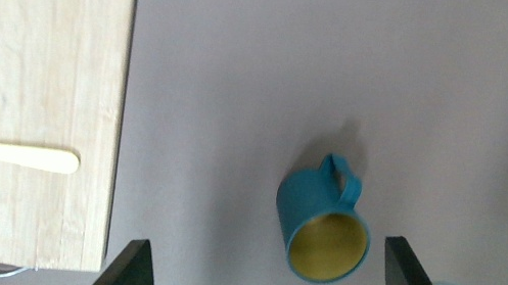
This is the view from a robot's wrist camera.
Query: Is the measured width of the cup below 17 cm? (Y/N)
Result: Y
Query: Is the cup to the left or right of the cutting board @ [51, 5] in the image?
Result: Right
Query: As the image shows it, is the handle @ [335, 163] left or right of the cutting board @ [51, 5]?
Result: Right
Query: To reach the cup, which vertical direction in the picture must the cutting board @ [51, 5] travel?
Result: Down
